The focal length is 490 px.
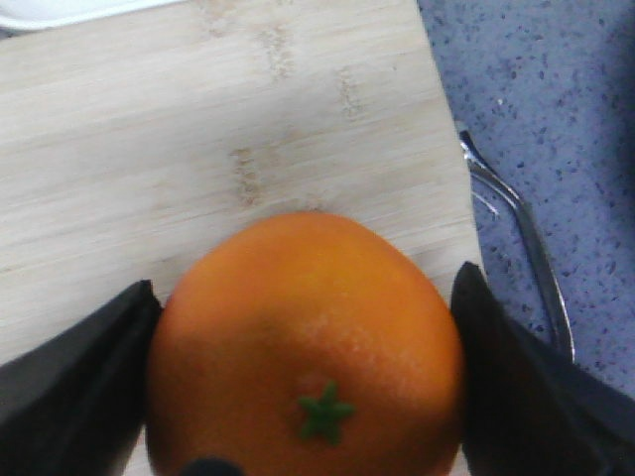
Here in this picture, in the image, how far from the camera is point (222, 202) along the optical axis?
15.2 centimetres

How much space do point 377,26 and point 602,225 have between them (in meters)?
0.107

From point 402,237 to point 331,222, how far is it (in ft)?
0.169

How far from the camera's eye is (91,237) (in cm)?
14.8

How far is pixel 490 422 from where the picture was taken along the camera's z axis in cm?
9.2

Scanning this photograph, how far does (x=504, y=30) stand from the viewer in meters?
0.186

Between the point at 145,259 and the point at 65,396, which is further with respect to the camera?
the point at 145,259

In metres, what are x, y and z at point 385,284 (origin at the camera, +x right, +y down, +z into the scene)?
(0.013, 0.013, 0.096)

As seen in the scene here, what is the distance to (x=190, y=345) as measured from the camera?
0.296ft

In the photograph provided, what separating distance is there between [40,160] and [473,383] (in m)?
0.138

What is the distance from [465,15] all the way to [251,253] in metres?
0.139

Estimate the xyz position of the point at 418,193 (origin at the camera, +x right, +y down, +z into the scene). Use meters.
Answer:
(0.032, -0.007, 0.157)

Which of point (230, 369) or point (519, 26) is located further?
point (519, 26)

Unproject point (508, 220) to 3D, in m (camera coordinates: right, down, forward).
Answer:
(0.066, 0.002, 0.170)

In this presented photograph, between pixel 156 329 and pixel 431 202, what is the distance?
9.3 cm

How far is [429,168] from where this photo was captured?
15.9 centimetres

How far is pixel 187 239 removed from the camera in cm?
15.0

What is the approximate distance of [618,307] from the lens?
6.74 inches

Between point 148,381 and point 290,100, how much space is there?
9.8 cm

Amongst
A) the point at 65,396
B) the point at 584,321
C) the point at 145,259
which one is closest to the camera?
the point at 65,396

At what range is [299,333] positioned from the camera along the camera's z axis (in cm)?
8.7

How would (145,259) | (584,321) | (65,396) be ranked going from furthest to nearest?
(584,321)
(145,259)
(65,396)
